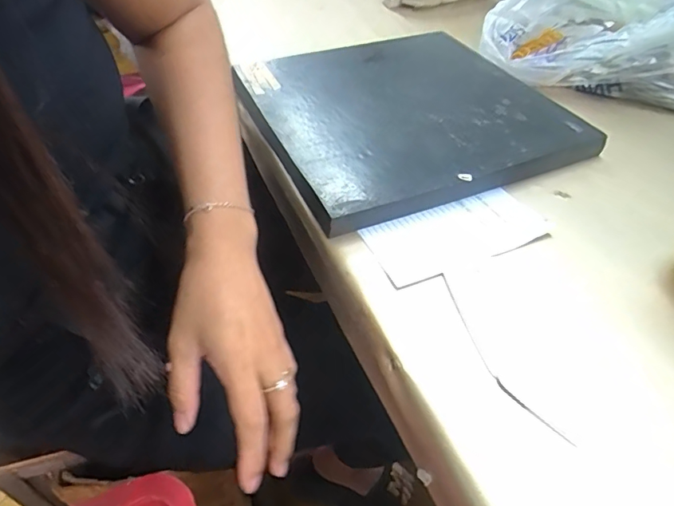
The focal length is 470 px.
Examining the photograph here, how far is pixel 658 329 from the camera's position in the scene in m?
0.351

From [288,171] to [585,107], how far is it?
378mm

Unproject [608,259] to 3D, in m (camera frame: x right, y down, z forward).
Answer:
(0.217, 0.005, 0.380)

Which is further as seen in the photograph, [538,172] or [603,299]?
[538,172]

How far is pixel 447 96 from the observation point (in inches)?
20.55

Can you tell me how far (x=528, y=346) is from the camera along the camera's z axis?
1.225ft

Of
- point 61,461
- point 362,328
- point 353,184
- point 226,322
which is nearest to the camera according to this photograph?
point 226,322

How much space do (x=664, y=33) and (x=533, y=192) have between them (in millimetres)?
283

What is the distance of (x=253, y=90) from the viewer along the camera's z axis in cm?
51.6

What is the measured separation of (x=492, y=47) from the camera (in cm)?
58.6

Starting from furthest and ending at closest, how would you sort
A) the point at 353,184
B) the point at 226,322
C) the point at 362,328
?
the point at 353,184
the point at 362,328
the point at 226,322

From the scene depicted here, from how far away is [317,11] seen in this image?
0.831 meters

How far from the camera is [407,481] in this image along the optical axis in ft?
2.995

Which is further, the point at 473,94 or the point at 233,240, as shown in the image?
the point at 473,94

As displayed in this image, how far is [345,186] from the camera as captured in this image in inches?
15.83

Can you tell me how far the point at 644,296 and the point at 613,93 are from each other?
309 mm

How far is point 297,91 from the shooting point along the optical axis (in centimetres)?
52.3

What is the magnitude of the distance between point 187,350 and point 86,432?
7.52 inches

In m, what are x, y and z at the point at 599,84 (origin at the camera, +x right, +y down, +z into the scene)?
(0.310, -0.199, 0.552)

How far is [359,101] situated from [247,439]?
37.6 cm

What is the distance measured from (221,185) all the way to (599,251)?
0.303 meters

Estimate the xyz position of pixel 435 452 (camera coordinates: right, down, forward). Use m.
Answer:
(0.058, 0.116, 0.282)

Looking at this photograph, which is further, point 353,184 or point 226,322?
point 353,184
